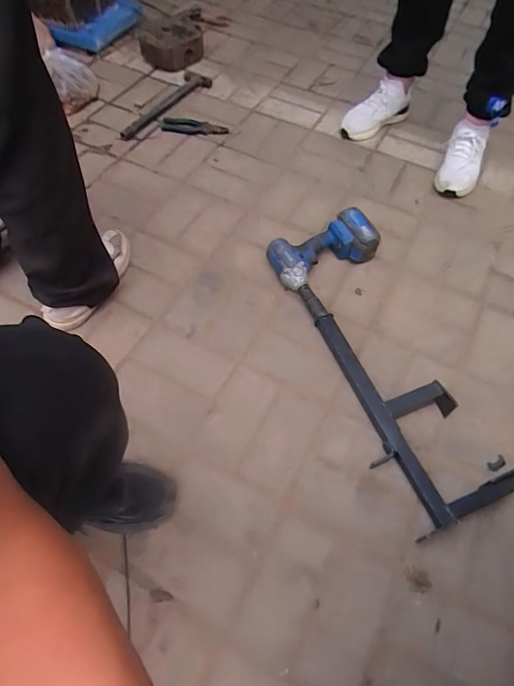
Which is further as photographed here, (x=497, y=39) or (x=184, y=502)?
(x=497, y=39)

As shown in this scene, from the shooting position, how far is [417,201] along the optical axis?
1089mm

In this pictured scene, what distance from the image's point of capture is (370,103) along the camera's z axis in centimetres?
122.4

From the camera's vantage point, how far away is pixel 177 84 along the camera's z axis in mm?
1320

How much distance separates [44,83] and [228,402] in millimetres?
574

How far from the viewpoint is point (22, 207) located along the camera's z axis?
24.92 inches

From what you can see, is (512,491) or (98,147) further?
(98,147)

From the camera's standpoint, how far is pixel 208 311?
896mm

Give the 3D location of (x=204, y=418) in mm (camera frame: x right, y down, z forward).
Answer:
(-97, 139, 777)

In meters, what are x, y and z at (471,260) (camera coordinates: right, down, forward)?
(0.506, -0.194, 0.996)

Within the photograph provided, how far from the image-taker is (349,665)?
0.587 m

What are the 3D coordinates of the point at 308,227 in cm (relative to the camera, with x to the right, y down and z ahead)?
(12.6, -28.2, 103.3)

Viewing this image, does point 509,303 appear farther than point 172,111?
No

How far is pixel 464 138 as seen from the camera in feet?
3.646

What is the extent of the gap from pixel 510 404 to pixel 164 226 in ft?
2.793

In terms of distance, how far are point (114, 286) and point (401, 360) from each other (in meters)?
0.600

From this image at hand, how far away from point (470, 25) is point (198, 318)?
5.816ft

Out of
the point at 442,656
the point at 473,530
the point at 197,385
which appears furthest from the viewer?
the point at 197,385

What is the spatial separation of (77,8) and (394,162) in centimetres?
114.4

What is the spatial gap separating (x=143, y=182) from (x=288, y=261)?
19.15 inches

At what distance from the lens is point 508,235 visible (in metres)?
1.042

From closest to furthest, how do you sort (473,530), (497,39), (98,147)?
(473,530) < (497,39) < (98,147)

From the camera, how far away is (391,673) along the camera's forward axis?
58.3 centimetres
